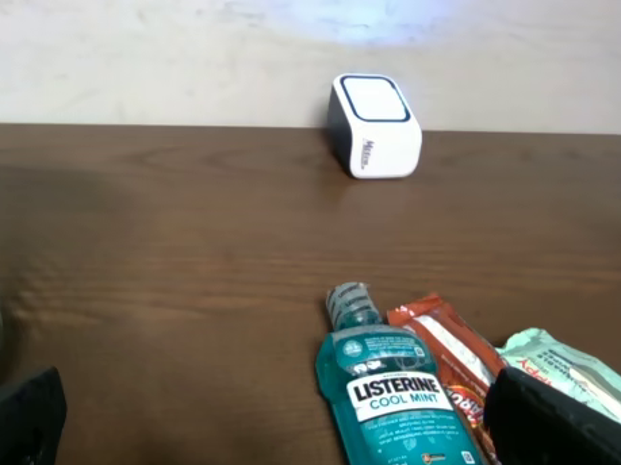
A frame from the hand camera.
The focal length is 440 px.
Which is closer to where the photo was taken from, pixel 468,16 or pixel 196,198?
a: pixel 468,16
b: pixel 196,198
b: pixel 196,198
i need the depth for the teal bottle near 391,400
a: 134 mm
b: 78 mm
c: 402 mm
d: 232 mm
d: 232 mm
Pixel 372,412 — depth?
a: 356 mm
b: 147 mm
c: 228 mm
c: 228 mm
